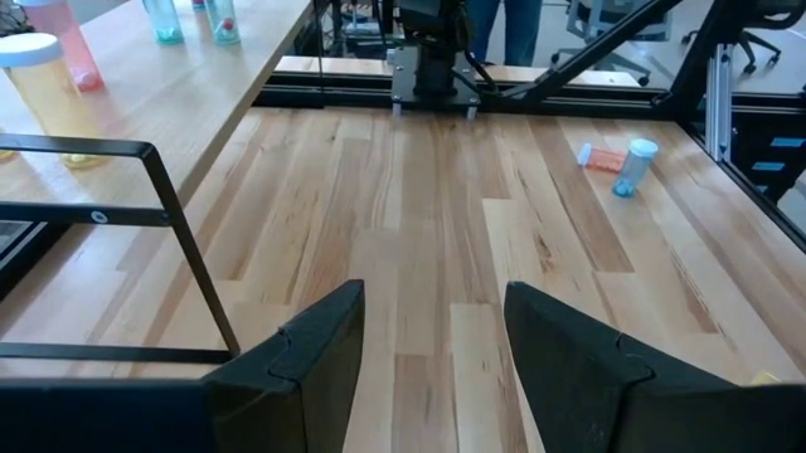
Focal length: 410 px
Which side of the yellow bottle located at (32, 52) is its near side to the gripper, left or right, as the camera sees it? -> right
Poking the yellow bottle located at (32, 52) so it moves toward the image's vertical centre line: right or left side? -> left
